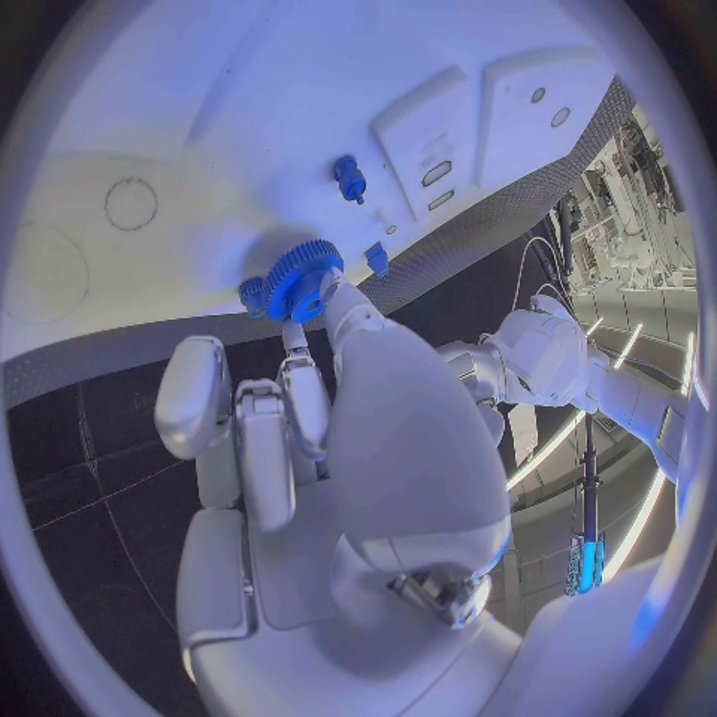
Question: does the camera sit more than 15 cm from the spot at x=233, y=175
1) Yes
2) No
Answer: 2) No

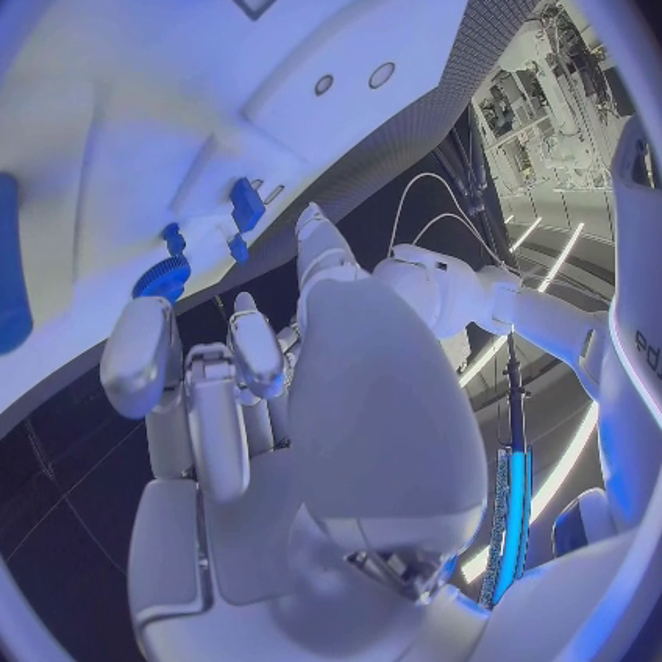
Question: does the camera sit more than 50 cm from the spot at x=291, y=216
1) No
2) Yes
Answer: 1) No

